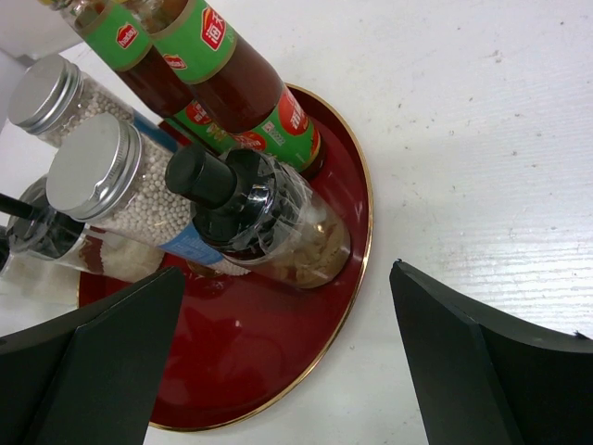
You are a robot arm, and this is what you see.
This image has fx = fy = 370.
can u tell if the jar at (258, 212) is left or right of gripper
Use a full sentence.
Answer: To reach the jar at (258, 212), the hand has to go left.
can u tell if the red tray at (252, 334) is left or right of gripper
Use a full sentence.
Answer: To reach the red tray, the hand has to go left.
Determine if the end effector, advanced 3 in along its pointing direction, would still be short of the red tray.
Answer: no
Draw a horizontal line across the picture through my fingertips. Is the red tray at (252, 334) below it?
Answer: Yes.
